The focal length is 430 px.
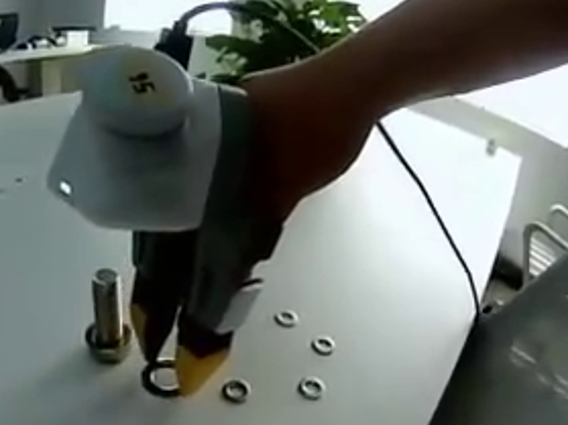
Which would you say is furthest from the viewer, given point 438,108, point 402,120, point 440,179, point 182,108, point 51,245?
point 438,108

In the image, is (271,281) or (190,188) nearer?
(190,188)

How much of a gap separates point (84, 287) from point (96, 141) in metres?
0.243

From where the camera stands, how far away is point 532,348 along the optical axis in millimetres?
357

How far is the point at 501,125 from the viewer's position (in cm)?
234.0

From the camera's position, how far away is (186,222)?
0.173 m

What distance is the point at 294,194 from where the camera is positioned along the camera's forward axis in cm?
21.2

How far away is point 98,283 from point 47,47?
3.821 metres

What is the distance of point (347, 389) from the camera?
29.7 centimetres

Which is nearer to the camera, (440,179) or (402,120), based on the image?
(440,179)

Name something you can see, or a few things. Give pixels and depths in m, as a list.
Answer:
- bolt [106, 312]: 0.261 m

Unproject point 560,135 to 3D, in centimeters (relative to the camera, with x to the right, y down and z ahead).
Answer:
(163.0, -55.0, 215.3)

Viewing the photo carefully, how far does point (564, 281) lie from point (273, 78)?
34.3 cm

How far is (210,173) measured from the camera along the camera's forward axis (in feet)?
0.564

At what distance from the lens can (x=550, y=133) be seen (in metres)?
2.192

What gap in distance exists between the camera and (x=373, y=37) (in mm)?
201

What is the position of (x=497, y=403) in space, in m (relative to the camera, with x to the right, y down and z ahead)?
(0.188, 0.147, 0.308)

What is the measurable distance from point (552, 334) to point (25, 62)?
4.041 meters
